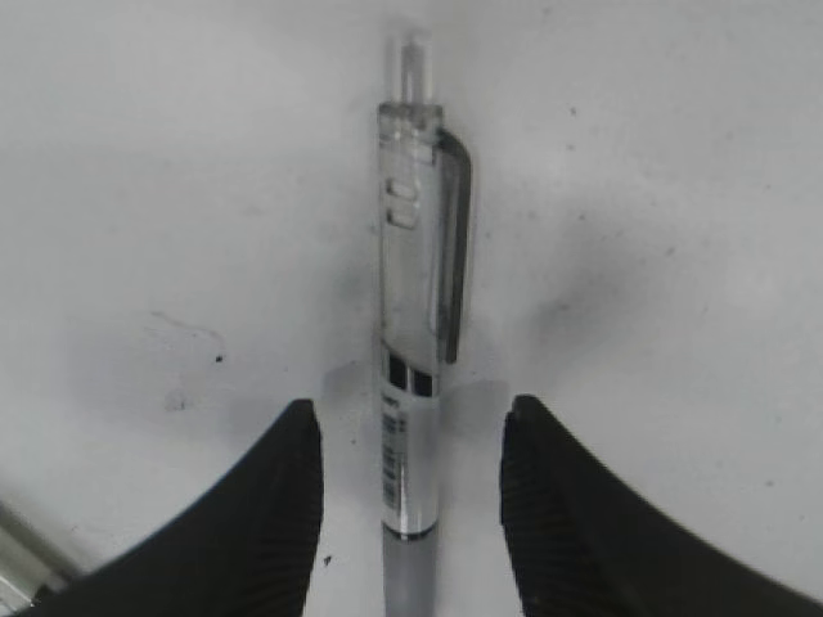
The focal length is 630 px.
- Hand frame: the pen @ [414, 321]'s up/down offset from the tool axis? Report lengths in mm.
- It's 21 millimetres up.
- How far is the pen @ [414, 321] from where the picture was taken? Report lengths in mm.
- I'd estimate 112 millimetres.
